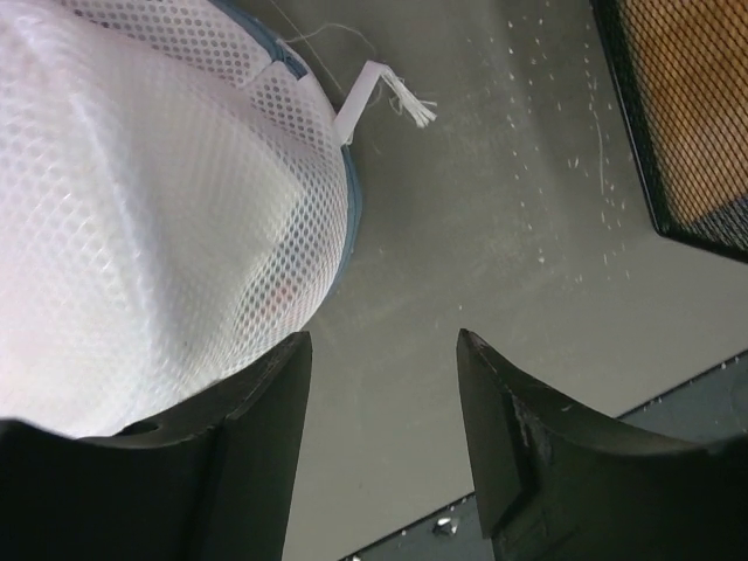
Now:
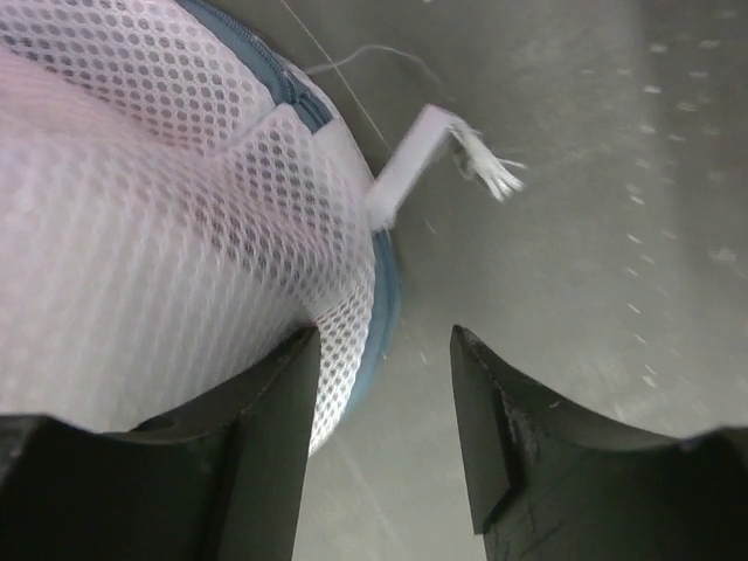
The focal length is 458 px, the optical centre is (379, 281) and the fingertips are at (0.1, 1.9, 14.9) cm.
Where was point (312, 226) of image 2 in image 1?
[304, 137]
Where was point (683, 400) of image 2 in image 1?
[565, 272]
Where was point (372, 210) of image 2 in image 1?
[339, 132]
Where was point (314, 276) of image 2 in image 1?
[311, 171]
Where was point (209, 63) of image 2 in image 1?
[228, 35]
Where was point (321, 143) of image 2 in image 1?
[303, 85]
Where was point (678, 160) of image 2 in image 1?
[532, 97]
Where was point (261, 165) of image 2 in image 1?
[266, 98]
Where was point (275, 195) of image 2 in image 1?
[277, 117]
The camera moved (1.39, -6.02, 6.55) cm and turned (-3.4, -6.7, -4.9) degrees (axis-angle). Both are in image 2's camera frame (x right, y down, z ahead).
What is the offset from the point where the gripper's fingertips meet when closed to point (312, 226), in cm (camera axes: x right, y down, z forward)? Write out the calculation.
Match in image 1: (304, 137)
Lens distortion: small
With the camera's turn undone = (304, 137) rotated by (3.4, 6.7, 4.9) degrees = (371, 105)
Parallax in y = 105 − 226 = -121 px
Pixels from centre = 105 − 281 = -176 px
Depth = (focal length × move down − pixels from centre × move ahead) / parallax = (458 × (-6.02) − (-176) × 6.55) / (-121) = (-2757.16 − (-1152.8)) / (-121) = -1604.36 / (-121) = 13.3 cm
Right of the camera = (x − centre x) × depth / focal length = (312 − 379) × 13.3 / 458 = -1.9 cm
Down from the camera = (y − centre y) × depth / focal length = (226 − 281) × 13.3 / 458 = -1.6 cm
From the fingertips = (right, down, depth) − fingertips = (-1.9, -1.6, 13.3) − (0.1, 1.9, 14.9) = (-2.0, -3.5, -1.6) cm
Between the fingers? no
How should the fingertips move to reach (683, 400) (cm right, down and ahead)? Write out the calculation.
Match in image 1: (565, 272)
Lens distortion: small
With the camera's turn undone = (565, 272) rotated by (3.4, 6.7, 4.9) degrees = (633, 263)
Parallax in y = 263 − 400 = -137 px
Pixels from centre = 263 − 281 = -18 px
Depth = (focal length × move down − pixels from centre × move ahead) / parallax = (458 × (-6.02) − (-18) × 6.55) / (-137) = (-2757.16 − (-117.9)) / (-137) = -2639.26 / (-137) = 19.3 cm
Right of the camera ≈ 13.0 cm
Down from the camera ≈ 5.1 cm
From the fingertips = (right, down, depth) − fingertips = (13.0, 5.1, 19.3) − (0.1, 1.9, 14.9) = (12.9, 3.2, 4.4) cm
Between the fingers? no
